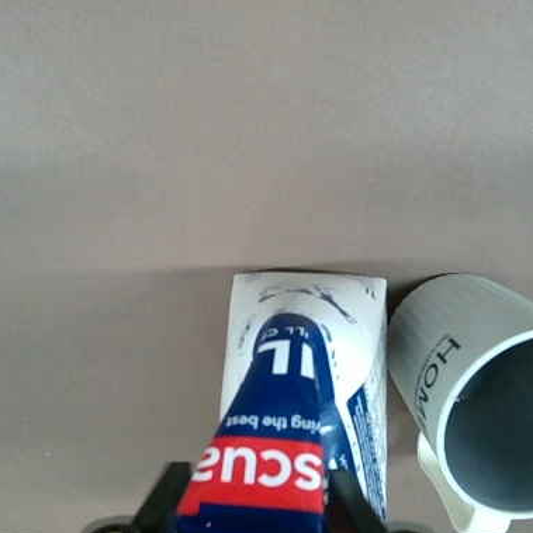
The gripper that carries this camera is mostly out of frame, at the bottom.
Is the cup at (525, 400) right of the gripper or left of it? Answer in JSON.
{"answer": "right"}
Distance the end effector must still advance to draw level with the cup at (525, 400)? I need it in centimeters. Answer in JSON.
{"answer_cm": 11.1}
